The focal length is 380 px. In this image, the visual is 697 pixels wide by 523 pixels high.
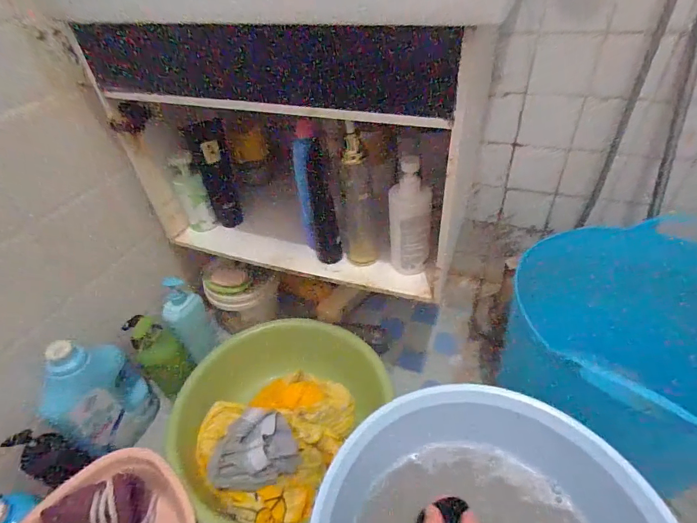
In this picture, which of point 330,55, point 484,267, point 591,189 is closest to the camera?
point 330,55

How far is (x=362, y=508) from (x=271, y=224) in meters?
0.577

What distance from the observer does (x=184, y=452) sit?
0.708 meters

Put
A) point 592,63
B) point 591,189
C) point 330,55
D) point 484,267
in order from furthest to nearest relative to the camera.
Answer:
point 484,267 > point 591,189 > point 592,63 > point 330,55

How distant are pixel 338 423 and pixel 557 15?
2.790 ft

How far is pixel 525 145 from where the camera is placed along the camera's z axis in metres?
0.842

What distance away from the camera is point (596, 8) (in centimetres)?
65.3

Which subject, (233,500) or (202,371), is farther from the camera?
(202,371)

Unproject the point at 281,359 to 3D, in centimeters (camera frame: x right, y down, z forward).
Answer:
(-14.2, 20.8, 81.0)

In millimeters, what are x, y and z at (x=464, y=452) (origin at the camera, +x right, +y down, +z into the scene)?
(170, 279, 558)

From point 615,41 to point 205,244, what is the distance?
851 millimetres

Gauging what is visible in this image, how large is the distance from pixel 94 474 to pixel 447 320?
0.760 meters

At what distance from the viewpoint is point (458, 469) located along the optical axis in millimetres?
549

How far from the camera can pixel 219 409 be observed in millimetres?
750

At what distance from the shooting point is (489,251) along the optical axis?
986 mm

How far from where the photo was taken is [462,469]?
1.800 ft

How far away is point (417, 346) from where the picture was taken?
926 millimetres

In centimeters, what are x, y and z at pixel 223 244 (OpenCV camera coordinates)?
(-26.8, -3.8, 82.1)

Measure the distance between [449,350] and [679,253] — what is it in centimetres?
48.3

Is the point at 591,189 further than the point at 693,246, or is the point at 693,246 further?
the point at 591,189

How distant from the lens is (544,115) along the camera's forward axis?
79.5 cm

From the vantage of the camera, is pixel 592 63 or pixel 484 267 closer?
pixel 592 63

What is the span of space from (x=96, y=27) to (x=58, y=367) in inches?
20.71
